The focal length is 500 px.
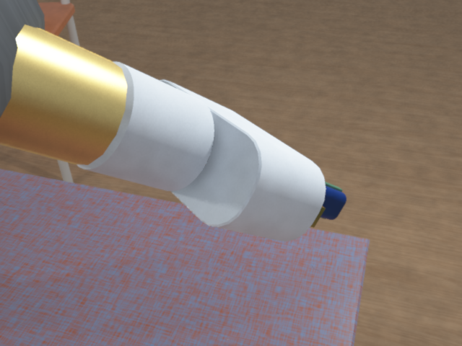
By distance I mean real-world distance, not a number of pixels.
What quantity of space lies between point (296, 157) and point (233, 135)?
38 millimetres

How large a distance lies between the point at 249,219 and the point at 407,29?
2612 mm

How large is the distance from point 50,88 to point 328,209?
0.687 ft

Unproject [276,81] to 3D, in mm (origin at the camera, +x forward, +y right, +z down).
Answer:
(2146, 197, -396)

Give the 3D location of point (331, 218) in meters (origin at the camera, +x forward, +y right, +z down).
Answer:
(0.349, 0.070, 0.032)

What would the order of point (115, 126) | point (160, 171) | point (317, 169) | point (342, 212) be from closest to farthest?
point (115, 126), point (160, 171), point (317, 169), point (342, 212)

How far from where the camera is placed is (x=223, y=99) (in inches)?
79.96

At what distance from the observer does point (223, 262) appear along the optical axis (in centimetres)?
47.0

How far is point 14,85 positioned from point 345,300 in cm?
33.6

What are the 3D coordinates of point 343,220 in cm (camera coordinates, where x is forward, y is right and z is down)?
(141.9, 32.0, 13.7)

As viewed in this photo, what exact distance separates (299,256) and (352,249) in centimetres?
5.3

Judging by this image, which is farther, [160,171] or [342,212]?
[342,212]

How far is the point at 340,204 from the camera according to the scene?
0.344m

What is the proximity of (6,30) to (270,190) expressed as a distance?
129 mm

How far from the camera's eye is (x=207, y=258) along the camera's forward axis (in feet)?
1.555

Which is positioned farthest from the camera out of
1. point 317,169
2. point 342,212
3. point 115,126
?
point 342,212

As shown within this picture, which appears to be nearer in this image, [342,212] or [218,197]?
[218,197]

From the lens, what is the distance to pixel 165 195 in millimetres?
1538

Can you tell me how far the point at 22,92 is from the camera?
18.3cm

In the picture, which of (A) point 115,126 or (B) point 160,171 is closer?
(A) point 115,126

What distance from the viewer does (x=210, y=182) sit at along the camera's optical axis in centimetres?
25.0

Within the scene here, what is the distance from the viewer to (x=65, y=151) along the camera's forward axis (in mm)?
210

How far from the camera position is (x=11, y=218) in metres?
0.531
